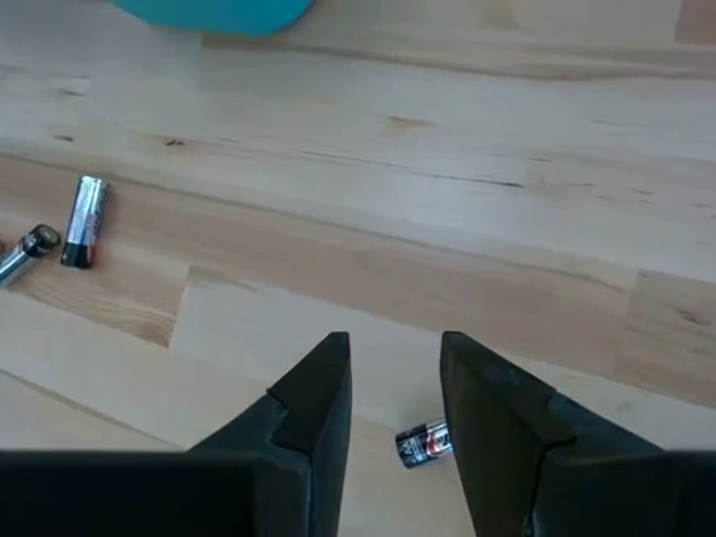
How far is pixel (628, 124) from me, looking through this camera (meters)? Tell me briefly.
Relative to the camera, pixel (628, 124) sits at a depth of 0.190 m.
Judging by depth only, is pixel (355, 197) nearer to the viewer than pixel (330, 421)? Write 1 for yes and 0 for no.
0
Pixel (134, 87) is how far from the camera (meters)? Tell me briefly.
The depth of pixel (134, 87) is 0.263 m.
Which of pixel (167, 181) and pixel (507, 443) is at the front, depth-wise? Tell me briefly.
Of pixel (167, 181) and pixel (507, 443), the one in front from the camera's view is pixel (507, 443).
For this image, determine the depth of pixel (297, 258). Report lengths in meters. Tell me briefly.
Pixel (297, 258) lies at roughly 0.225 m from the camera.
Distance of pixel (507, 443) relative to pixel (134, 87) (meters)? Tell me briefly.
The real-world distance between pixel (134, 87) and pixel (507, 443) is approximately 0.271 m.
